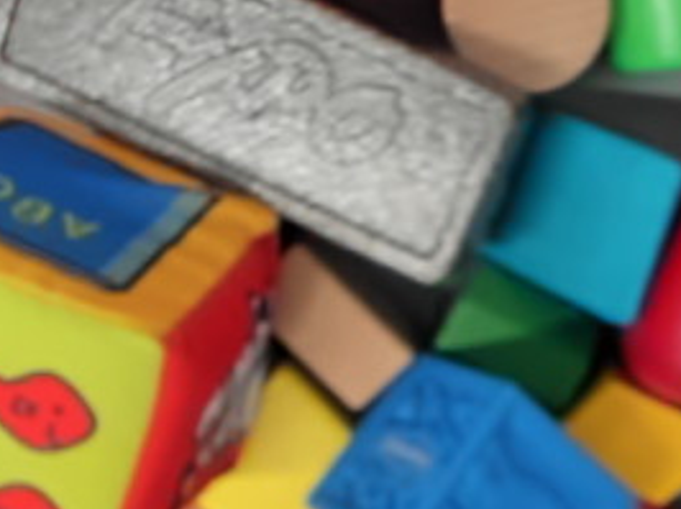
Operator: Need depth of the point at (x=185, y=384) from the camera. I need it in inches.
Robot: 11.1
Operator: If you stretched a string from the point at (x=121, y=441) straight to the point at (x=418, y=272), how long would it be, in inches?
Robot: 3.3
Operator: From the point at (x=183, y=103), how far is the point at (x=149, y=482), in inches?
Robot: 3.8
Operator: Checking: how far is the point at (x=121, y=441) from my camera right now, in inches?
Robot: 11.1
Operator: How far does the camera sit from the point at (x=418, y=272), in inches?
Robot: 12.6
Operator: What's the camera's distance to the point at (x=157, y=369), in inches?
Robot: 10.8
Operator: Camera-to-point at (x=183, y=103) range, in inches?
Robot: 13.1
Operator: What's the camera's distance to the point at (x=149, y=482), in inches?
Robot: 11.4
